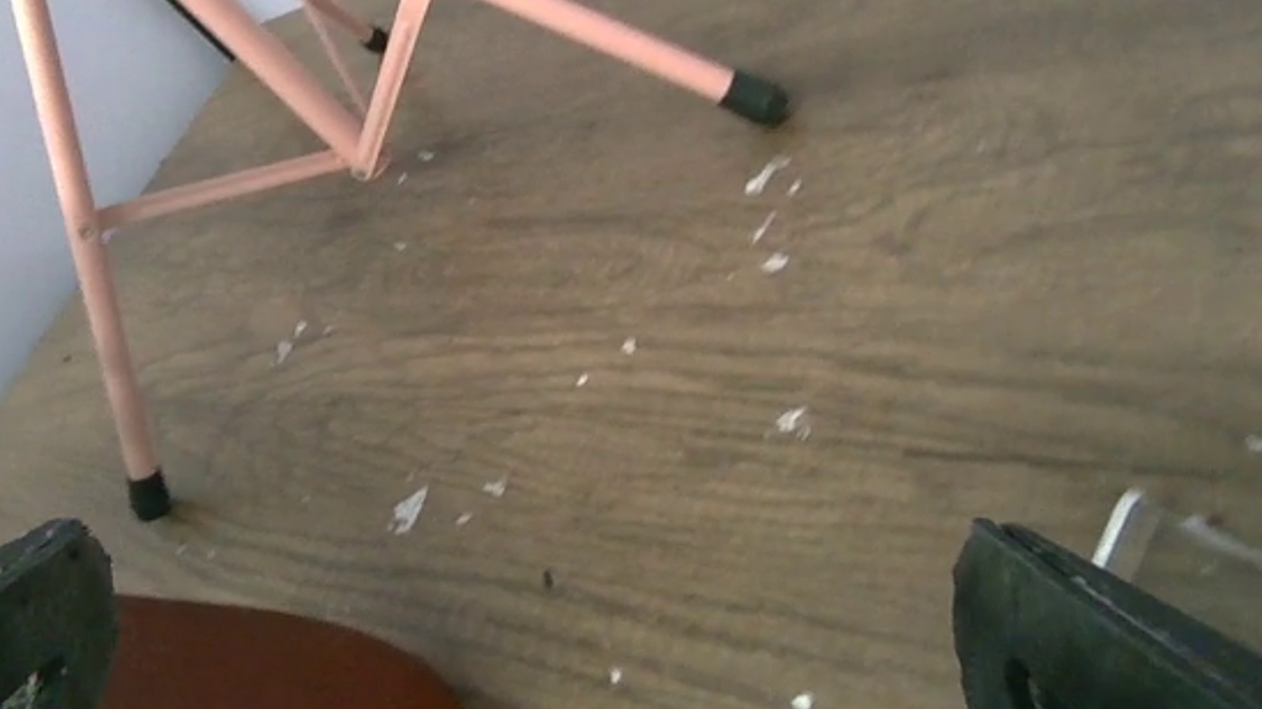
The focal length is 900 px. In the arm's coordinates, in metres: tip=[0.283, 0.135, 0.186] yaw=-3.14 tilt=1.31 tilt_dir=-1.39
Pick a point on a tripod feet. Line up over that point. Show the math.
Tripod feet: pixel (751, 97)
Where the gripper would land: below the picture
Error right in the picture ≈ 0.008 m
Error up in the picture ≈ 0.267 m
Picture right, in the arm's axes = (cos(yaw), sin(yaw)) = (cos(-3.14), sin(-3.14)) = (-1.000, -0.002)
Picture up, in the arm's axes = (-sin(yaw), cos(yaw)) = (0.002, -1.000)
Move = error right · picture right + error up · picture up = 0.008 · (-1.000, -0.002) + 0.267 · (0.002, -1.000) = (-0.007, -0.267) m
Goal = tip + move = (0.283, 0.135) + (-0.007, -0.267) = (0.276, -0.132) m
Length of the move = √((-0.007)² + (-0.267)²) = 0.267 m
Already lined up (within 0.02 m)? 0.267 ≥ 0.02, so no
